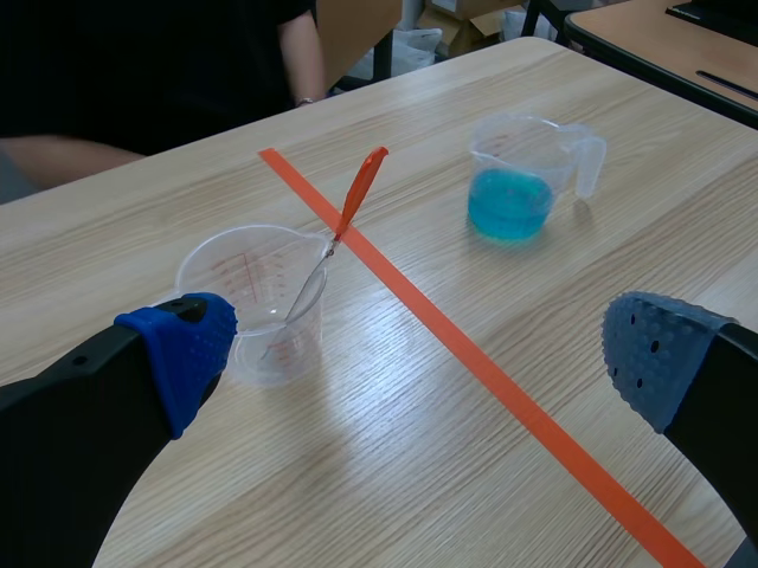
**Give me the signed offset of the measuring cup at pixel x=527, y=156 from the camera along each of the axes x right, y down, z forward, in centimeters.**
(14.2, -13.3, 45.1)

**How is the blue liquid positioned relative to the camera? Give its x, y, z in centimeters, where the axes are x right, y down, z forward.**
(11.0, -7.9, 40.2)

